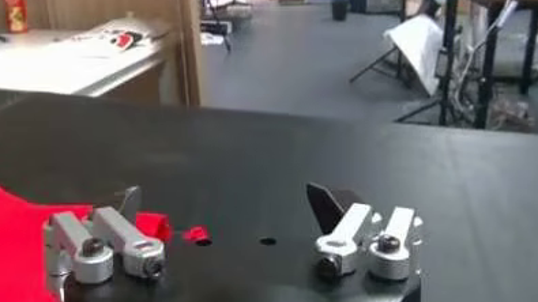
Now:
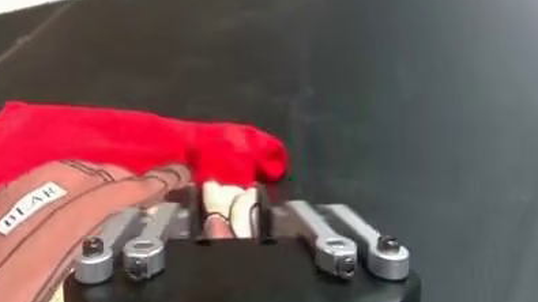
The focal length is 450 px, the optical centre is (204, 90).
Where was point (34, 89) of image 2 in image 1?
out of view
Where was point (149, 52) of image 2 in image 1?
[87, 165]
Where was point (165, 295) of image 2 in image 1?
on the gripper
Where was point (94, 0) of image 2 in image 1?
[48, 102]
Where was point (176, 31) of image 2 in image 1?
[114, 153]
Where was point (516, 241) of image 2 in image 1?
out of view
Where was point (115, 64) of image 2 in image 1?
[55, 167]
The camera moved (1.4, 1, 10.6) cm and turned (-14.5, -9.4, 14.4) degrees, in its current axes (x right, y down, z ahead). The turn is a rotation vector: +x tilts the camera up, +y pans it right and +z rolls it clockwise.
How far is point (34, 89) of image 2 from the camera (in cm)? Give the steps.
Same point in image 1: out of view, so can't triangulate
Depth ≈ 48.8 cm
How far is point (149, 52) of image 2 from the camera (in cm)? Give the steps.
Same point in image 1: (87, 165)
Lens distortion: small
Without the rotation = (87, 165) rotated by (14.5, 9.4, -14.4) degrees = (171, 67)
Parallax in x = 171 - 149 = 22 px
Pixels from centre = 171 - 204 = -33 px
Depth = (focal length · move right - pixels from centre · move ahead) / parallax = (450 · 1.4 - (-33) · 10.6) / 22 = (630 - (-349.8)) / 22 = 979.8 / 22 = 44.5 cm
